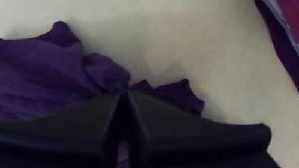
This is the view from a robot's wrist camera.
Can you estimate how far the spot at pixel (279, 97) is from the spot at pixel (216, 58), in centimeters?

12.6 centimeters

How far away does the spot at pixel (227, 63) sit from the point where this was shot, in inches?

10.4 inches

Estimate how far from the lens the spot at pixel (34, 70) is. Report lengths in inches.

7.8 inches

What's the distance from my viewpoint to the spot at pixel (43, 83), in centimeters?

19.8 centimeters

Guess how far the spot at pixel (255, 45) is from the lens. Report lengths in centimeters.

26.7 centimeters

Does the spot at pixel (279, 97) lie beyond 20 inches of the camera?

no

